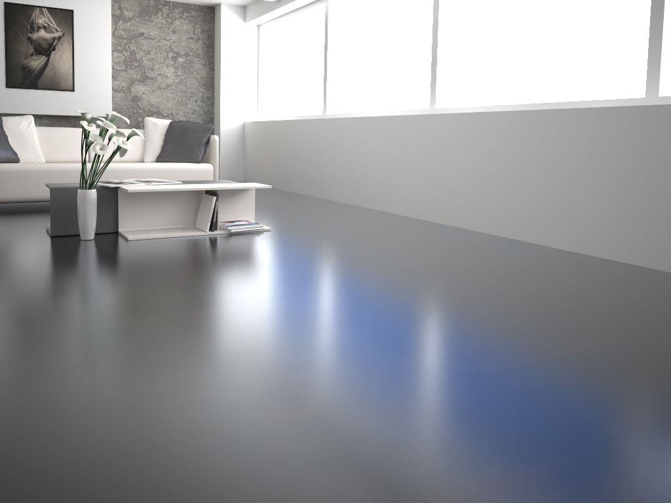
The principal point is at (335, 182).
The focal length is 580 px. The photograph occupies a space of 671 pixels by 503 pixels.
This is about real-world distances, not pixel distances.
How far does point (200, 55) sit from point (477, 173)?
529 cm

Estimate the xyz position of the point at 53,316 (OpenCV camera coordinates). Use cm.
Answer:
(-101, 48, 206)

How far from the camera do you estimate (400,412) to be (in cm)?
139

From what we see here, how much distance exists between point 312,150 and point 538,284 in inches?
160

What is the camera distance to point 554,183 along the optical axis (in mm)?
3619

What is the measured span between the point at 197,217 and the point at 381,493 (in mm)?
3131

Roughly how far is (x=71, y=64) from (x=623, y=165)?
253 inches

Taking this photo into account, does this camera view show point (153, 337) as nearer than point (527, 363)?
No

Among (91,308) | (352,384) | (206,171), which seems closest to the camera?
(352,384)

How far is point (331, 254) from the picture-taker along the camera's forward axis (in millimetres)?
3269

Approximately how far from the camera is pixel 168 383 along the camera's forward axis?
1525 mm

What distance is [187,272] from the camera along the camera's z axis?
277cm

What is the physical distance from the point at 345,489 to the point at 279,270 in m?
1.79

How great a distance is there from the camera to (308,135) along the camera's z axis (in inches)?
258

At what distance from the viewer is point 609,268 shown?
307 centimetres

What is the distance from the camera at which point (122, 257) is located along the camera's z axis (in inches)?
121

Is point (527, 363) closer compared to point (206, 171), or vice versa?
point (527, 363)

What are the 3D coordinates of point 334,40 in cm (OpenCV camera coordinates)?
(-1, -162, 660)

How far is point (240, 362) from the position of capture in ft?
5.50

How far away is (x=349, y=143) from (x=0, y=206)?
3.20 meters

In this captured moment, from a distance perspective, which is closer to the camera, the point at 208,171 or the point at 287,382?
the point at 287,382

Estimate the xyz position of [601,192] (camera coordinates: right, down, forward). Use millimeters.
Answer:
(1537, 57, 3337)

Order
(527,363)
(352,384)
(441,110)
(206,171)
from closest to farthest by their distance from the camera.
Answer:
(352,384) → (527,363) → (441,110) → (206,171)
